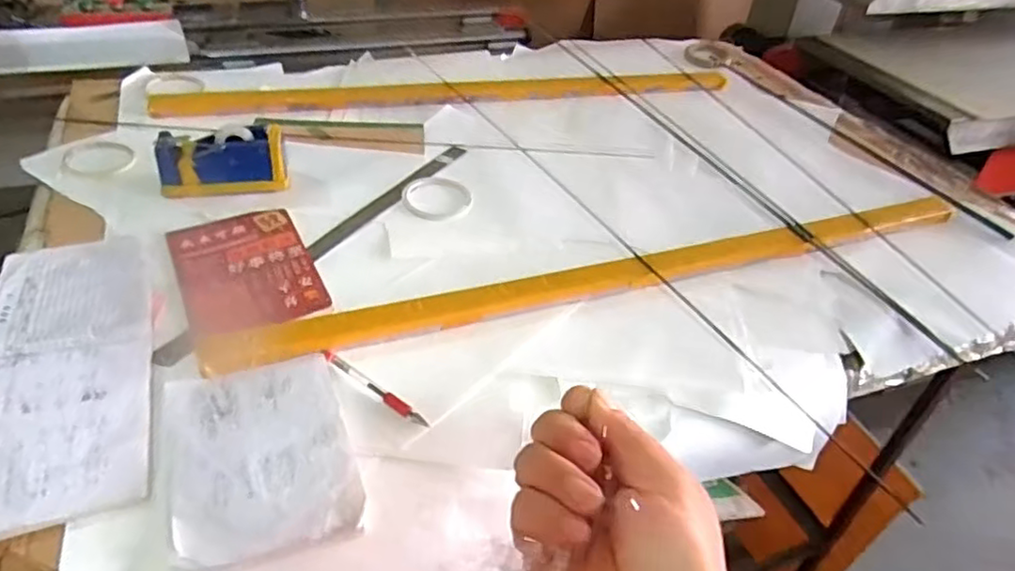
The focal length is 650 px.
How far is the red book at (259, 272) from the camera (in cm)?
69.2
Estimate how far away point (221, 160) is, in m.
0.757
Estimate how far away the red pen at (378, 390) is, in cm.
58.5
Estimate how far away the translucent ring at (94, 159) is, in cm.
81.8
